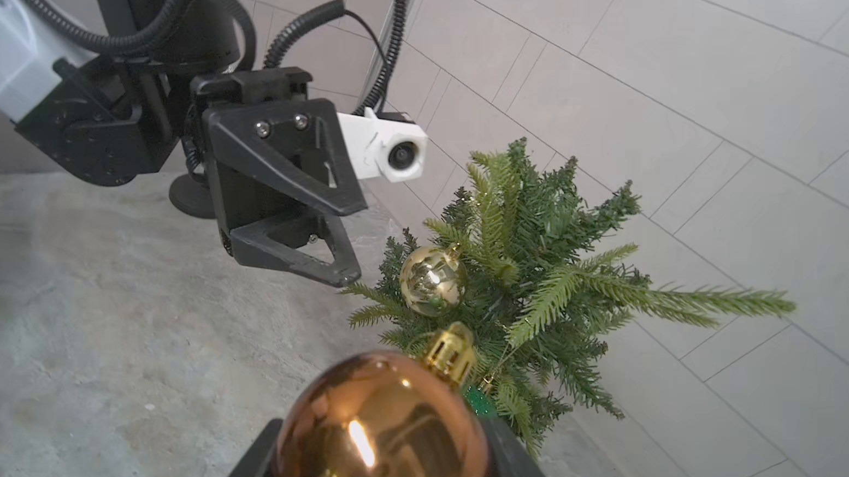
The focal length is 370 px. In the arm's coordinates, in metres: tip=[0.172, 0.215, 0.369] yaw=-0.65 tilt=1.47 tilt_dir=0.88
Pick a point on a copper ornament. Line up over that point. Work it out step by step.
Copper ornament: pixel (379, 445)
Going straight down, the gripper lands at: (383, 434)
Error right in the picture ≈ -0.010 m
Error up in the picture ≈ -0.015 m
Picture right, in the arm's axes = (cos(yaw), sin(yaw)) = (cos(-0.65), sin(-0.65)) = (0.796, -0.605)
Picture up, in the arm's axes = (-sin(yaw), cos(yaw)) = (0.605, 0.796)
Move = error right * picture right + error up * picture up = -0.010 * (0.796, -0.605) + (-0.015) * (0.605, 0.796) = (-0.017, -0.006) m
New position = tip + move = (0.172, 0.215) + (-0.017, -0.006) = (0.155, 0.209) m
Distance to move = sqrt((-0.017)^2 + (-0.006)^2) = 0.018 m
Lined up to begin with (within 0.02 m)? 0.018 < 0.02, so yes
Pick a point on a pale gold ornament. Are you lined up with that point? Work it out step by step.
Pale gold ornament: pixel (433, 281)
Going straight down, the gripper lands at: (383, 434)
Error right in the picture ≈ 0.074 m
Error up in the picture ≈ 0.173 m
Picture right, in the arm's axes = (cos(yaw), sin(yaw)) = (cos(-0.65), sin(-0.65)) = (0.796, -0.605)
Picture up, in the arm's axes = (-sin(yaw), cos(yaw)) = (0.605, 0.796)
Move = error right * picture right + error up * picture up = 0.074 * (0.796, -0.605) + 0.173 * (0.605, 0.796) = (0.164, 0.093) m
New position = tip + move = (0.172, 0.215) + (0.164, 0.093) = (0.336, 0.308) m
Distance to move = sqrt(0.164^2 + 0.093^2) = 0.189 m
Lined up (within 0.02 m)? 0.189 >= 0.02, so no
